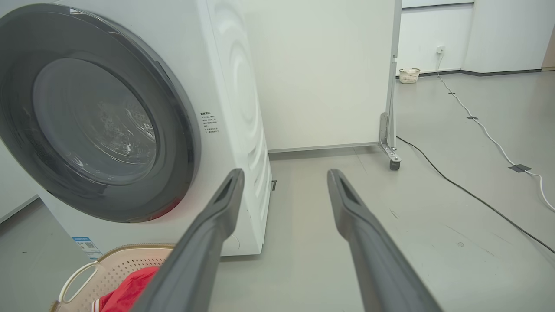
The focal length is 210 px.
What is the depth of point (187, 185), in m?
0.481
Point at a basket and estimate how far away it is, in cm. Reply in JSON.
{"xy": [130, 258], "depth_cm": 58.5}
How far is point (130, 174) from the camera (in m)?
0.538
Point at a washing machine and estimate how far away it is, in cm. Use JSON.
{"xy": [132, 127], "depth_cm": 47.9}
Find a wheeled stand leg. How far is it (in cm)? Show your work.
Location: (384, 118)
Edges: (380, 117), (394, 170)
Size in pixels = √((394 − 380)² + (170 − 117)²) = 55 px
True size ≈ 27.7 cm
Depth = focal length × true size ÷ size in pixels = 210 × 27.7 ÷ 55 = 105.8 cm
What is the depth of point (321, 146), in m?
1.161
